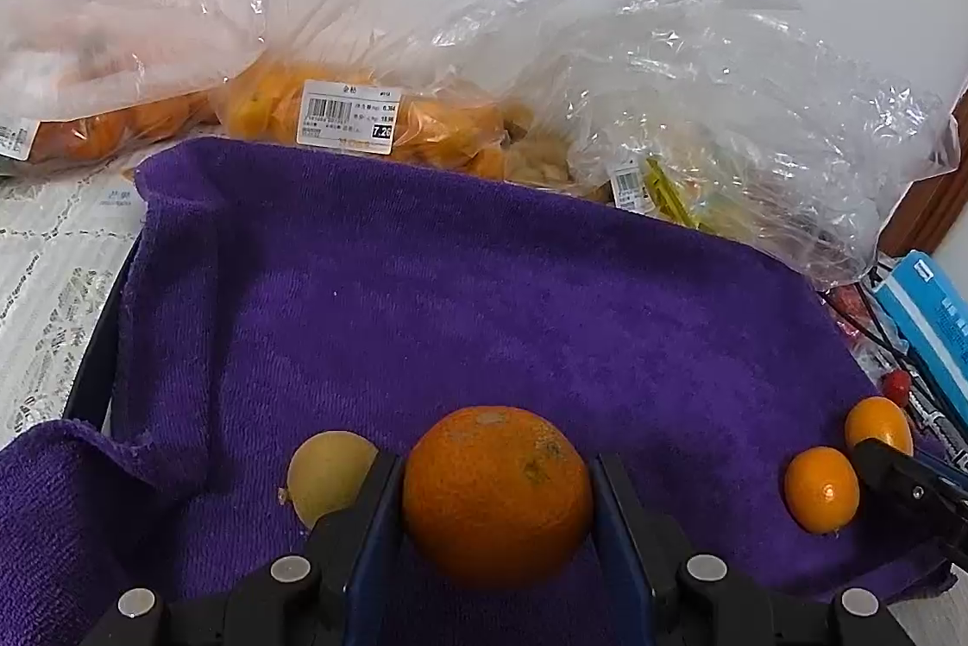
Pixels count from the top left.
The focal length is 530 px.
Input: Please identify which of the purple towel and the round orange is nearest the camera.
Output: The purple towel and the round orange differ in depth, and the closer of them is the round orange.
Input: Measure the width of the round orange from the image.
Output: The span of the round orange from edge to edge is 3.9 centimeters.
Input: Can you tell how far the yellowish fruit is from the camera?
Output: Seen from the camera, the yellowish fruit lies at a depth of 11.7 centimeters.
